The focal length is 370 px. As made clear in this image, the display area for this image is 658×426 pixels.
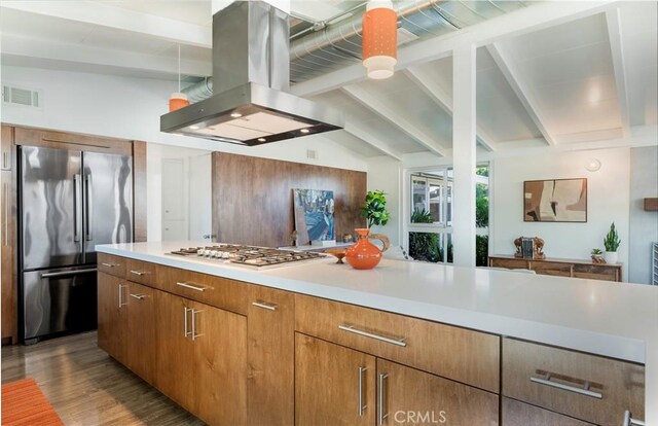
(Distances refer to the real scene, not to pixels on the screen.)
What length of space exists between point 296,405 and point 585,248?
527cm

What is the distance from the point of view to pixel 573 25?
121 inches

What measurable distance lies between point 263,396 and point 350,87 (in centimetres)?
385

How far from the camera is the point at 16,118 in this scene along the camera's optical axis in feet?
11.4

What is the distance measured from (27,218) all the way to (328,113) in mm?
3132

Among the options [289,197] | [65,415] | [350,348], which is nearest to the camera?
[350,348]

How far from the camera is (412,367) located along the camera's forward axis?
1.24 meters

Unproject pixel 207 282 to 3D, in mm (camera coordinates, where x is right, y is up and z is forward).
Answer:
(-657, -374, 1985)

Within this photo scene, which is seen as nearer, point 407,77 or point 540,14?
point 540,14

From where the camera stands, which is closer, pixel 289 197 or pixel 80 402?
pixel 80 402

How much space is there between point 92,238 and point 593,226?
250 inches

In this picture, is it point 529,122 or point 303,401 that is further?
point 529,122

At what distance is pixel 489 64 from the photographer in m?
3.79

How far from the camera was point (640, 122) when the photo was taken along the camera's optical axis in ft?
15.3

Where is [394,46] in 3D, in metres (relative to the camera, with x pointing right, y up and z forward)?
(0.30, 0.77, 1.71)

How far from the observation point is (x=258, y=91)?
1954 mm

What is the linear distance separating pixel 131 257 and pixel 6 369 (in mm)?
1490

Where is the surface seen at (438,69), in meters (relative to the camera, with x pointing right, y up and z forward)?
(1.21, 1.58, 4.06)

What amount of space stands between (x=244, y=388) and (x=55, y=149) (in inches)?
131

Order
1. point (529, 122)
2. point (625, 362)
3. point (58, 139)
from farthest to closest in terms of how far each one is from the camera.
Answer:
point (529, 122)
point (58, 139)
point (625, 362)

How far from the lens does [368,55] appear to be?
1.72 metres

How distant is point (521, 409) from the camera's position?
3.40ft

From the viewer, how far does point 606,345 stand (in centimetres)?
92
